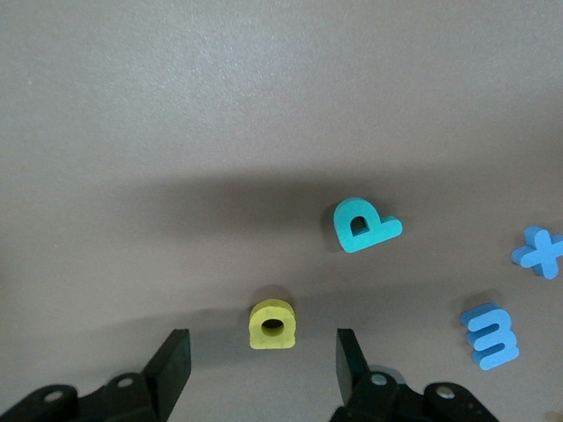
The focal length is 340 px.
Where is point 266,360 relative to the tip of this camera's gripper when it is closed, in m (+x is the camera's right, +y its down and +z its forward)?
(0.001, 0.018, 0.023)

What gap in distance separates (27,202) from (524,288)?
26.1cm

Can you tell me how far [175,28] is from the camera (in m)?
0.146

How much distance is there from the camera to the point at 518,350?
191 mm

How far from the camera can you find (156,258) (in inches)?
6.63

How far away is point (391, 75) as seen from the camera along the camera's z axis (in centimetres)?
15.7

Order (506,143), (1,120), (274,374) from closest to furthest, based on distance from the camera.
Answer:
(1,120)
(506,143)
(274,374)

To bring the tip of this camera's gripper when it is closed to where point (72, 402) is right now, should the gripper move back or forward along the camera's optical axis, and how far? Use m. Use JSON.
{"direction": "back", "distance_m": 0.062}

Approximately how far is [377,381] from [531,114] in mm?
150

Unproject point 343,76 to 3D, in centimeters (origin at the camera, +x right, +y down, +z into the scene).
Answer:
(2.7, -6.4, 15.6)

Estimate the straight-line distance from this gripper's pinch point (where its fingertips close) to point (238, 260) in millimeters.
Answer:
42

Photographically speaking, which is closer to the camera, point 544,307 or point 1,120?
point 1,120

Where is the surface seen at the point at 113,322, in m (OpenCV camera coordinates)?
(-0.088, 0.055, 0.175)

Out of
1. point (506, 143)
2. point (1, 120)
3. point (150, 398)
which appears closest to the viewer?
point (150, 398)

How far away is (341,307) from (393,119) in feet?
0.328

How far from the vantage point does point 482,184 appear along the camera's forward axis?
0.173 meters

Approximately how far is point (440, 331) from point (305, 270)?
87 mm

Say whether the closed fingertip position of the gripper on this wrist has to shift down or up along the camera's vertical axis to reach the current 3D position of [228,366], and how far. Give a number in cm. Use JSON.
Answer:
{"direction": "down", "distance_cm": 2.1}

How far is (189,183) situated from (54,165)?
0.061 metres

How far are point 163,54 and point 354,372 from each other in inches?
5.91

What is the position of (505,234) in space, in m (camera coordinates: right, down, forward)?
(0.118, 0.010, 0.181)

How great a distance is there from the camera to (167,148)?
157 millimetres

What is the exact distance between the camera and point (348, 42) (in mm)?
153

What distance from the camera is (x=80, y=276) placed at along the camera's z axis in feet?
0.550

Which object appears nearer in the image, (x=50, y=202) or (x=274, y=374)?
(x=50, y=202)

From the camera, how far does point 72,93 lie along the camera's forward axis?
0.148 metres
